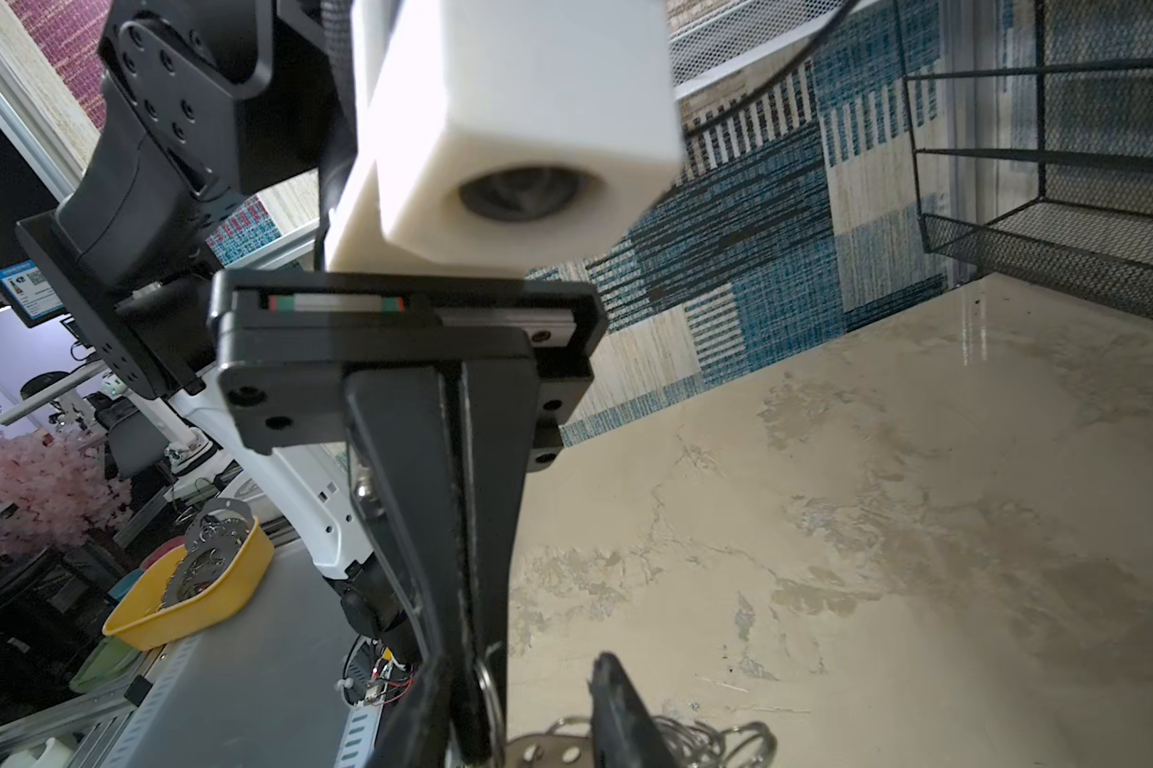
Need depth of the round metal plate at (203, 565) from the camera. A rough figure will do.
796 mm or so.
